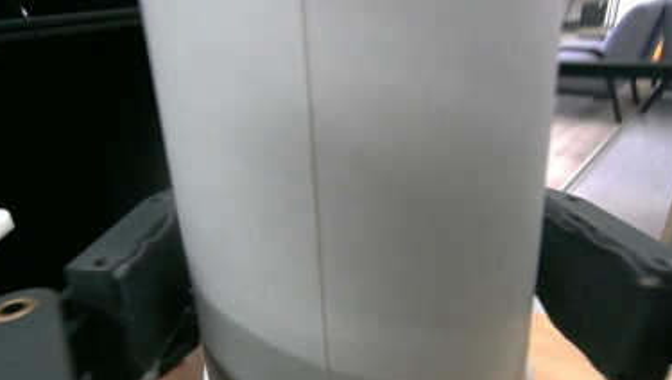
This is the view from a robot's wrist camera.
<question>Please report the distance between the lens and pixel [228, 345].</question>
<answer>64 millimeters.</answer>
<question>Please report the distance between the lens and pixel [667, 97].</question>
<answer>3157 millimeters.</answer>
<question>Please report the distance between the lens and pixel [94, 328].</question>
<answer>61 millimeters.</answer>
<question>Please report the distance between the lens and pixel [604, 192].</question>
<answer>1970 millimeters.</answer>
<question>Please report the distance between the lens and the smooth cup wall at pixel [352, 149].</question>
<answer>45 millimeters.</answer>
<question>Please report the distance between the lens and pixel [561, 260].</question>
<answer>78 millimeters.</answer>
